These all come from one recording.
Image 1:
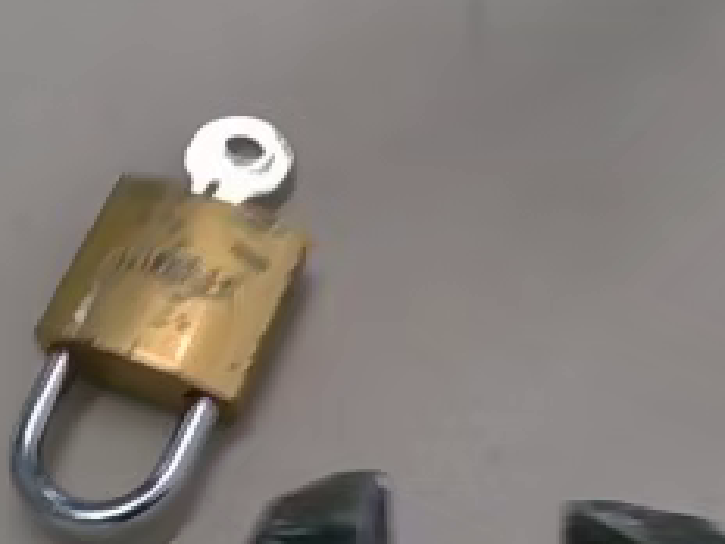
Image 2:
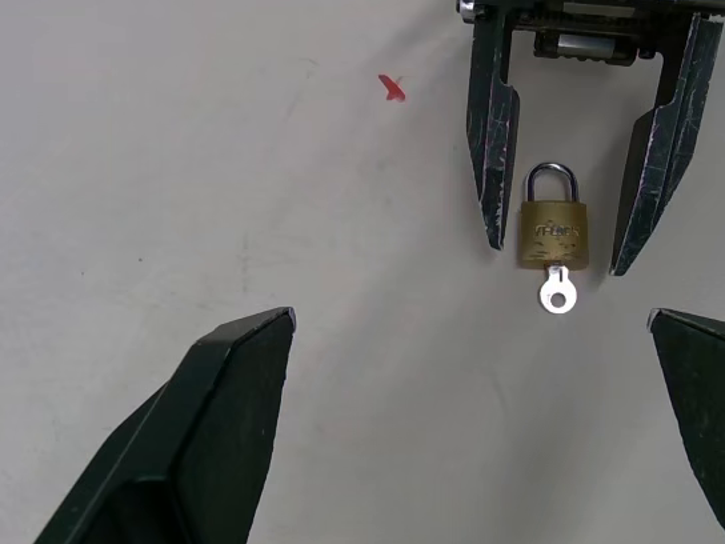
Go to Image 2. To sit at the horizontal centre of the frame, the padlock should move left.
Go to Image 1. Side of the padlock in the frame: left.
